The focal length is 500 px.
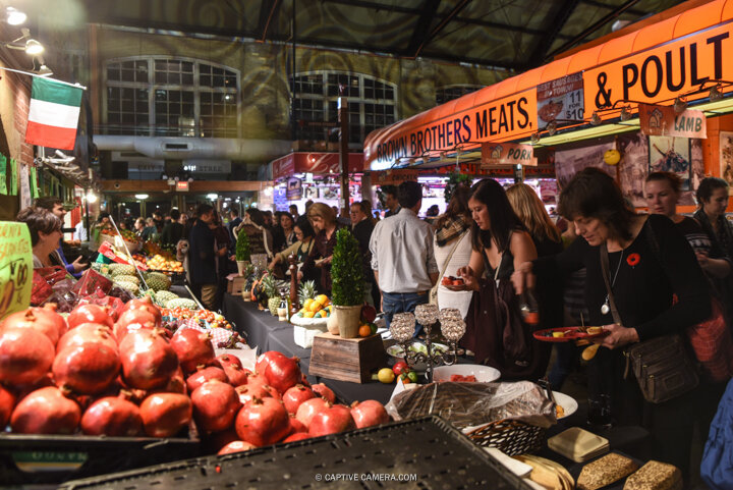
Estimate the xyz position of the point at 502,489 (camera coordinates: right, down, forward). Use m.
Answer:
(0.26, 0.46, 0.94)

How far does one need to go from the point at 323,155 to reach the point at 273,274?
8.49 meters

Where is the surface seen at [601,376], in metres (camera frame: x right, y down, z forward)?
(1.10, 0.61, 2.32)

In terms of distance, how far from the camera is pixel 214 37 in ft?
58.9

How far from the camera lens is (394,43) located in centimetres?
1883

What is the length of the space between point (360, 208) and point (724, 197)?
3.68 meters

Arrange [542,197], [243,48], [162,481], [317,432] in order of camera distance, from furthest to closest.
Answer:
1. [243,48]
2. [542,197]
3. [317,432]
4. [162,481]

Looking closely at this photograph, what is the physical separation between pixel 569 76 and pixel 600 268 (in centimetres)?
458

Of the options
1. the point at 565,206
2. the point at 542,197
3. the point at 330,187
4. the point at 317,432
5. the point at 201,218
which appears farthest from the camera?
the point at 330,187

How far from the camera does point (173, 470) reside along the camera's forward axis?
0.96m

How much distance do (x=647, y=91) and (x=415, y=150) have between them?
4545mm

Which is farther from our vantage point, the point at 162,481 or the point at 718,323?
the point at 718,323

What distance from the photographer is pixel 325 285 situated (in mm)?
5285

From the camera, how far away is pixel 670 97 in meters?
5.01

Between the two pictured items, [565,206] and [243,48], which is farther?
[243,48]

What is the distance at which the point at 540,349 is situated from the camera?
2.50 metres

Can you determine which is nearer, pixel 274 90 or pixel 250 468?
pixel 250 468

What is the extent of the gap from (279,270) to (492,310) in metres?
3.60

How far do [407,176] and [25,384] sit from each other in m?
9.57

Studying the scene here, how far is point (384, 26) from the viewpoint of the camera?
1788 cm

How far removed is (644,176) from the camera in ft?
23.6

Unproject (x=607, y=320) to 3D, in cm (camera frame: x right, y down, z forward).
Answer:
(112, 35, 232)

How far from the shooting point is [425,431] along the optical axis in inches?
45.5
